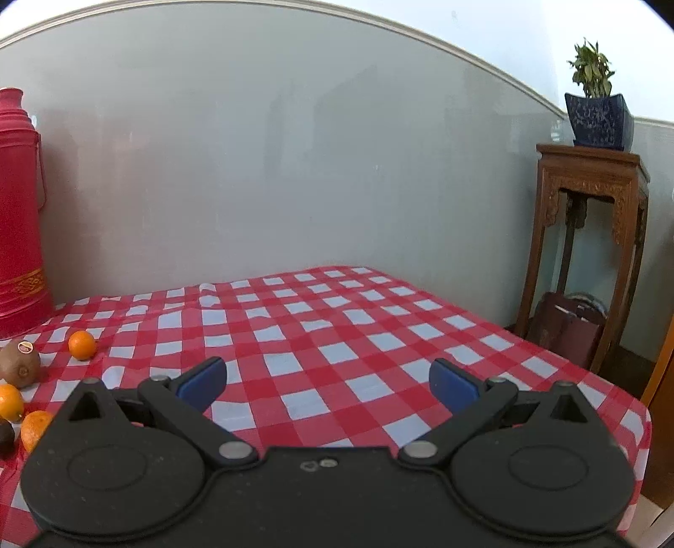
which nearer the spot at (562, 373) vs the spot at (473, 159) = spot at (562, 373)
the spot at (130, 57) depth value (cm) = 36
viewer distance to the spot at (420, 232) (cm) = 70
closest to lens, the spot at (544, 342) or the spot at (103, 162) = spot at (103, 162)
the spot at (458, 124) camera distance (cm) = 66
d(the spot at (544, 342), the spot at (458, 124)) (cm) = 63
